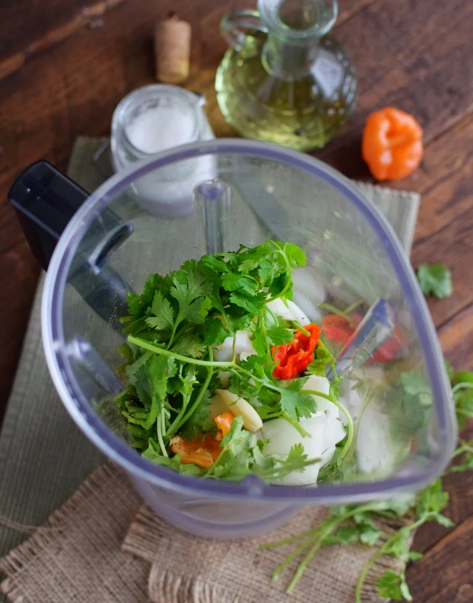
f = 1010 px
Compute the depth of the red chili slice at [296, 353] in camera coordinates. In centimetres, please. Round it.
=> 47
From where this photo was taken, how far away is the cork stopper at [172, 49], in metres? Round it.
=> 0.64
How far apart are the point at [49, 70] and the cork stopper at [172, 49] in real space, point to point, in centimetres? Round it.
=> 8
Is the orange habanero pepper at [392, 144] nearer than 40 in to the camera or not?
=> Yes.
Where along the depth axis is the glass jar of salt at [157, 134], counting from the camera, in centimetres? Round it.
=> 60
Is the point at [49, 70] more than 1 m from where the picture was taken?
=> No.
